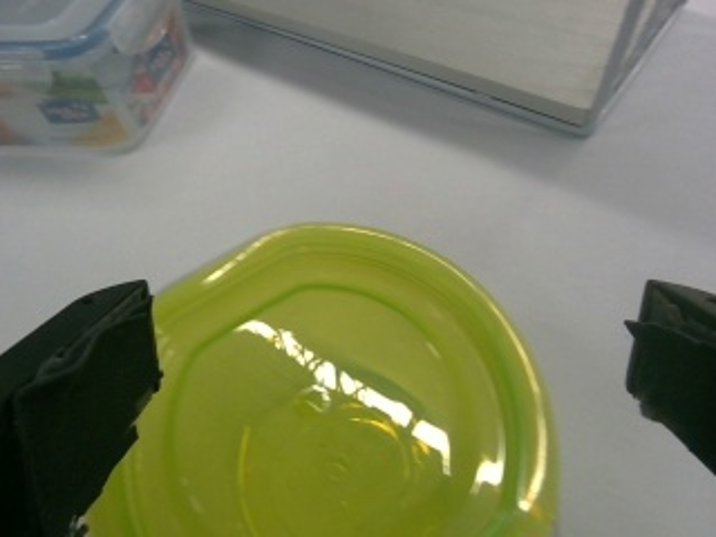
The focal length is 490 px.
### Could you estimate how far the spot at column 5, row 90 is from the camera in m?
0.238

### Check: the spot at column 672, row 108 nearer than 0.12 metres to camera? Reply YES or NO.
NO

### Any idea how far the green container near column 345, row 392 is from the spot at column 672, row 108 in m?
0.229

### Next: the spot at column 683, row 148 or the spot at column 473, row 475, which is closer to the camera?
spot at column 473, row 475

